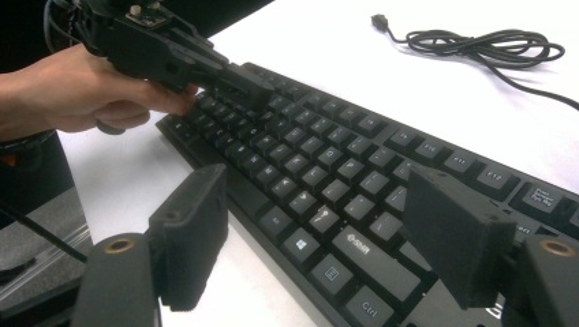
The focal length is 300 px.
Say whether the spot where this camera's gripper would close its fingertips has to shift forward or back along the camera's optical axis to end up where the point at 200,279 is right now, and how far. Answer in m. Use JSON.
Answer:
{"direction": "back", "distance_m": 0.038}

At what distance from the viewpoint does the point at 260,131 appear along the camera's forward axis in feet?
0.80

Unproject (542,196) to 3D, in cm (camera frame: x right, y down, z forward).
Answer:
(12.4, 1.6, 14.4)

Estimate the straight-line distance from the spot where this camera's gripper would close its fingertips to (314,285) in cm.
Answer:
6.7

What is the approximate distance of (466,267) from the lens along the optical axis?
72 millimetres

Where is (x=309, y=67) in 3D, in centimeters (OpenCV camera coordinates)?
(2.3, -11.0, 34.0)

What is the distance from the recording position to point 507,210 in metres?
0.15

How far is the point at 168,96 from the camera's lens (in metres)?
0.23

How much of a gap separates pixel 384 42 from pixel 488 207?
0.31 meters

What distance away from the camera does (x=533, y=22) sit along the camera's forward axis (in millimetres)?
286

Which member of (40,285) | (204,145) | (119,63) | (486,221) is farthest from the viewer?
(40,285)

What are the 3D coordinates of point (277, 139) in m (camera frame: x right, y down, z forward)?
(-0.009, -0.019, 0.236)

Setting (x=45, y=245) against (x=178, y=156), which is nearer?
(x=178, y=156)

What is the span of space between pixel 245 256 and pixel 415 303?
0.338 feet

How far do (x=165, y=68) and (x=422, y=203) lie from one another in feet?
0.61

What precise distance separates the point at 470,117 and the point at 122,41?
0.829 feet

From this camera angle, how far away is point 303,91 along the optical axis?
26.6 cm

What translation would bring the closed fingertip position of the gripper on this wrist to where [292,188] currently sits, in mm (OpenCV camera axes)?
(-6, 10, 79)

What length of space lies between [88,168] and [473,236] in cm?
35.3

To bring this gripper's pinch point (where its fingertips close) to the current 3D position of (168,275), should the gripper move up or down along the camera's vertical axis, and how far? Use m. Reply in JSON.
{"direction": "down", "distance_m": 0.019}

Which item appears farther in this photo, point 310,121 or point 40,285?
point 40,285

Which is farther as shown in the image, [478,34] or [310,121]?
[478,34]

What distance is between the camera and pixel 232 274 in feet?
0.60

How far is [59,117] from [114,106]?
43 mm

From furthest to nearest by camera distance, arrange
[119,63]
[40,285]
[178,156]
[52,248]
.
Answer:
[52,248]
[40,285]
[178,156]
[119,63]

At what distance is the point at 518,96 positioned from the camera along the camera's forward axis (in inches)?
8.87

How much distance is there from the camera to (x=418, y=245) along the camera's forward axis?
9.2 centimetres
